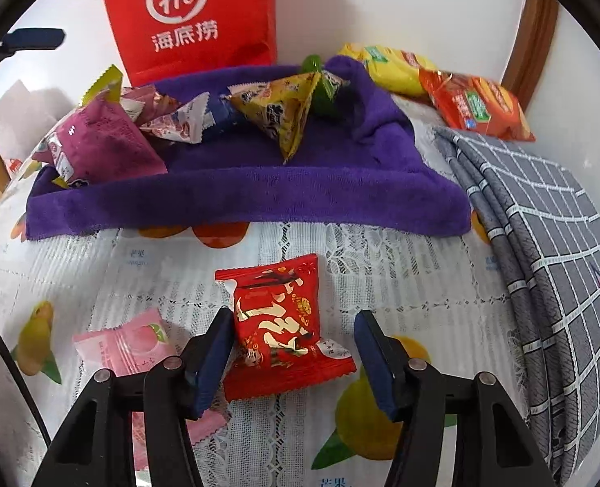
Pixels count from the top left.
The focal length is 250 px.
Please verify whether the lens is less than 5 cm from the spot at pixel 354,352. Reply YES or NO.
NO
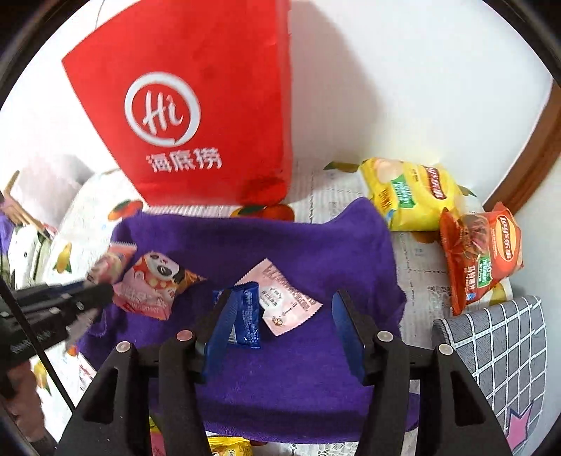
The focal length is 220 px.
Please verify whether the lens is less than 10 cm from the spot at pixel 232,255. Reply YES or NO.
NO
